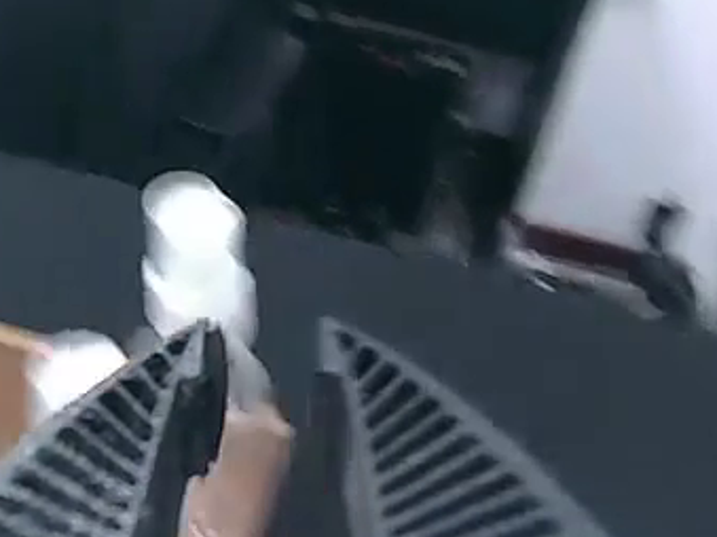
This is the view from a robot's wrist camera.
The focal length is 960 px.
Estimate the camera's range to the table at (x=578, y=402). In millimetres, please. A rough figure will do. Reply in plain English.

About 402 millimetres from the camera.

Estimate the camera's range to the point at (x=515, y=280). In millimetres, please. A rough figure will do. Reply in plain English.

About 457 millimetres from the camera.

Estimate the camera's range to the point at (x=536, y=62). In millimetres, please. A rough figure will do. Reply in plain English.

About 1549 millimetres from the camera.

